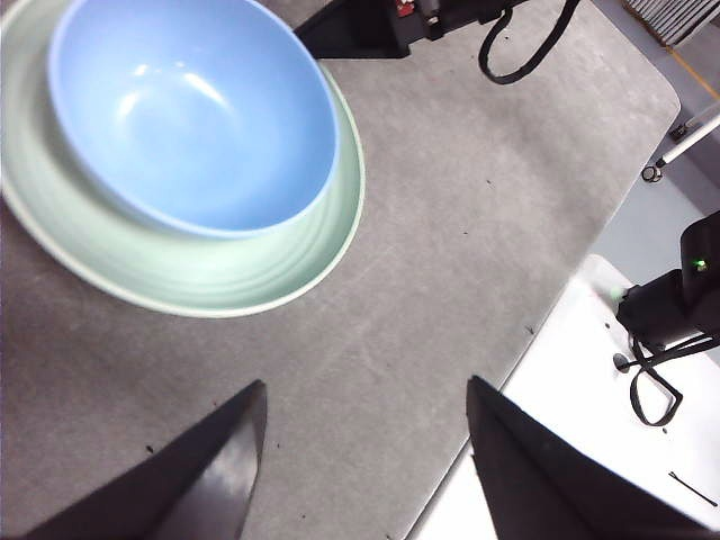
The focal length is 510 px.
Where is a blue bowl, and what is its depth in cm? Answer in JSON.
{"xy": [194, 104], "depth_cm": 32.1}
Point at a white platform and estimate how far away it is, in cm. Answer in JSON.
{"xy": [566, 383], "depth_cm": 44.7}
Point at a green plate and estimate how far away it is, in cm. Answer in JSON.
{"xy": [161, 270], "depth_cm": 29.7}
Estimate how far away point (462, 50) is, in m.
0.61
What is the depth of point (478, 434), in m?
0.11
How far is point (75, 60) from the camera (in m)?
0.26
